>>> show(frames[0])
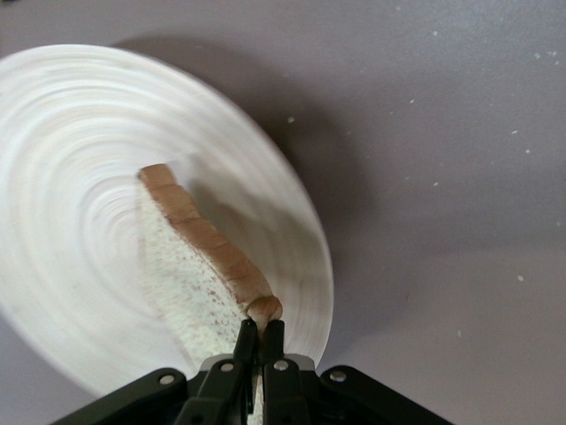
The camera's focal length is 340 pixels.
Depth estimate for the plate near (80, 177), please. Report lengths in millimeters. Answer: 254 mm.
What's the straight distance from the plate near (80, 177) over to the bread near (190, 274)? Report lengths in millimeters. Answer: About 147 mm, straight-line.
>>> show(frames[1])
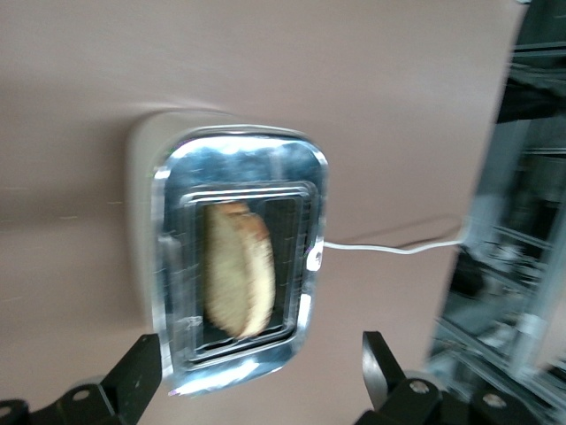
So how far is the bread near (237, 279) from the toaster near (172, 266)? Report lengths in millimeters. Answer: It comes to 51 mm.
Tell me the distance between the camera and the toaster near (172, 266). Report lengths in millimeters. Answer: Approximately 261 mm.
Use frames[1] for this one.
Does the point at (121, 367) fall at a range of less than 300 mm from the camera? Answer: Yes.
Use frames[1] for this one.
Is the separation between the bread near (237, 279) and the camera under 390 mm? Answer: Yes.
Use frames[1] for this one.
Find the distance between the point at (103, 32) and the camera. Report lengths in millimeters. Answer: 337 mm from the camera.
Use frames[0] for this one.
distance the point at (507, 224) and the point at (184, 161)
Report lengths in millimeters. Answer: Roughly 198 mm in a straight line.
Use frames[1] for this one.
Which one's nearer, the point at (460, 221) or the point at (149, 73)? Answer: The point at (149, 73) is closer.
